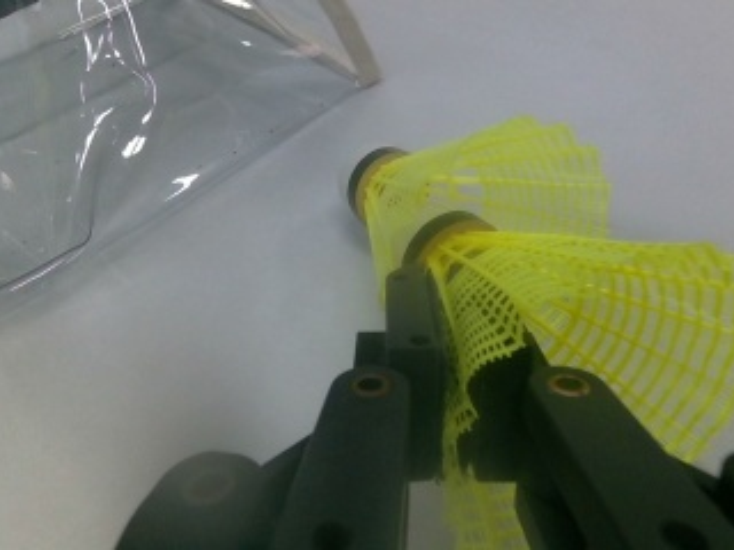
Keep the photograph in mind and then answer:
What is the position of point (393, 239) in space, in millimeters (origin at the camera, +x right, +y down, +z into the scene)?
(7, -9, 131)

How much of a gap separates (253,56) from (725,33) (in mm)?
218

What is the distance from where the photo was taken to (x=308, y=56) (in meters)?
0.246

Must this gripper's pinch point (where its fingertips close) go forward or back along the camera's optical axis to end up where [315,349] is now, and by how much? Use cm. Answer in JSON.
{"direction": "forward", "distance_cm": 3.5}

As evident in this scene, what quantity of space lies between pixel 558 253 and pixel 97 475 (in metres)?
0.129

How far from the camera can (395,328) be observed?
0.260 feet

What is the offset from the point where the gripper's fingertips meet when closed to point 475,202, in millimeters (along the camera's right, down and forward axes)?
(20, -30, 47)

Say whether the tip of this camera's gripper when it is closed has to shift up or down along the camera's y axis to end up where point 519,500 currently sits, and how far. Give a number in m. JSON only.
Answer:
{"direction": "down", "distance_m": 0.027}

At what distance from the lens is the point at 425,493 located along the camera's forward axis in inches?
3.96

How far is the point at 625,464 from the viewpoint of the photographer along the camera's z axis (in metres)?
0.052

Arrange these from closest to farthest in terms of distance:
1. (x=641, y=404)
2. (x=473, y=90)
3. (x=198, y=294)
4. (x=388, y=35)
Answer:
(x=641, y=404), (x=198, y=294), (x=473, y=90), (x=388, y=35)

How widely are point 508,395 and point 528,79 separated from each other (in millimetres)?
175

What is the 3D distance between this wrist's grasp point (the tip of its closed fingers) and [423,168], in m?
0.058

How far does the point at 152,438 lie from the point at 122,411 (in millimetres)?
14

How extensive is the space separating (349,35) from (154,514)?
0.199 metres

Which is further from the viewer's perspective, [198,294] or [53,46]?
[53,46]

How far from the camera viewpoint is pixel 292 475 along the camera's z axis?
6.3 cm

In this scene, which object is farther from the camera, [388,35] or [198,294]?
[388,35]

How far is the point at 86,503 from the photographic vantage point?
13.1 cm

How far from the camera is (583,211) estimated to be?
15.9 cm

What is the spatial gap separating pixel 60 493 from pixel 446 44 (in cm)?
22.9

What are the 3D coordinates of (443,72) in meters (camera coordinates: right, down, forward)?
(0.035, -0.092, 0.222)

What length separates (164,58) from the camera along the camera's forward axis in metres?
0.274

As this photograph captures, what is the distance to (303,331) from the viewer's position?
0.151m

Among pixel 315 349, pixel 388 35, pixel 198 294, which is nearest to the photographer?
pixel 315 349

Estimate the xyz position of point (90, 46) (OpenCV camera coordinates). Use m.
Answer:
(-0.161, -0.134, 0.299)
